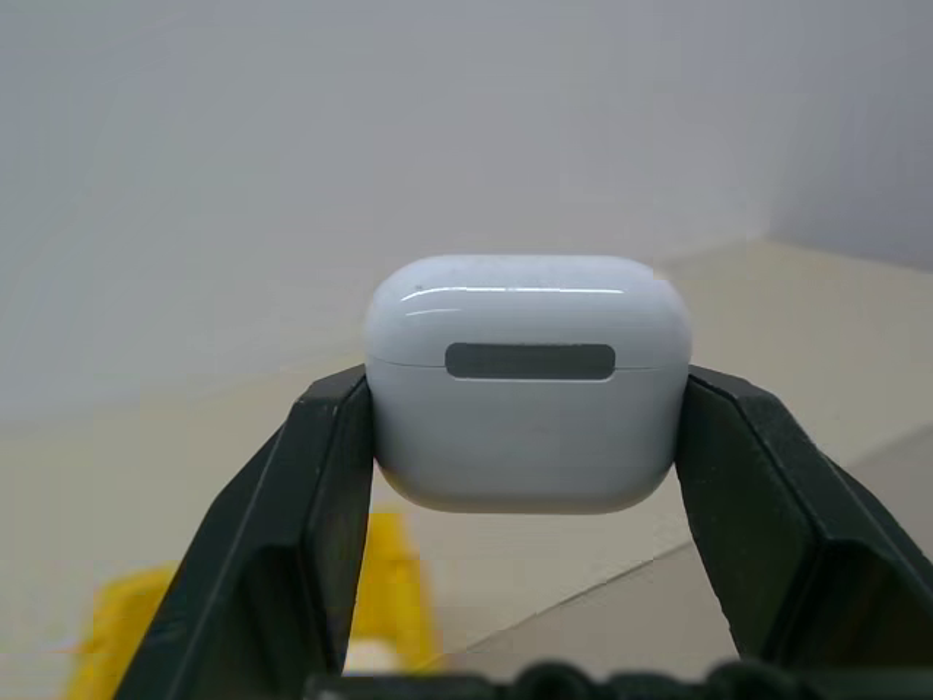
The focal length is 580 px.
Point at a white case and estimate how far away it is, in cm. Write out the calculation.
Position in the image: (526, 375)
Edge pixels: (370, 381), (685, 385)
Size in the image = sqrt((685 - 370)**2 + (385 - 381)**2) = 315 px
Physical size ~ 4.8 cm
Distance from the camera = focal length * physical size / size in the image = 580 * 4.8 / 315 = 8.8 cm
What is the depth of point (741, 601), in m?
0.071
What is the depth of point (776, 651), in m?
0.066
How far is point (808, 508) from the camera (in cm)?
6.2
